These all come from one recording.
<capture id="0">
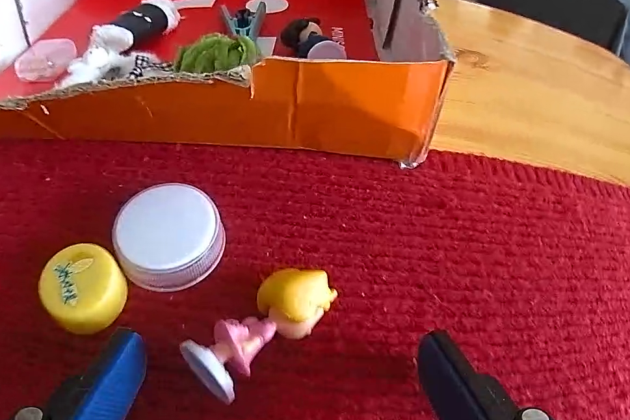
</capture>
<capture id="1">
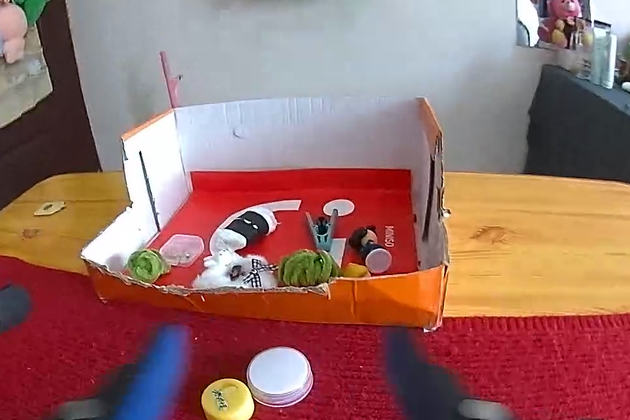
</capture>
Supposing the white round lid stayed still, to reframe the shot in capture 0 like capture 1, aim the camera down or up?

up

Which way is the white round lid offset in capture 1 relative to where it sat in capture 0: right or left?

right

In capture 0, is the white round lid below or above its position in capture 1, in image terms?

above

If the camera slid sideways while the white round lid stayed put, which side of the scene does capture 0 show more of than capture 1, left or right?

right

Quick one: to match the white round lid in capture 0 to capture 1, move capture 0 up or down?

down

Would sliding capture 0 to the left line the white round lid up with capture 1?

no

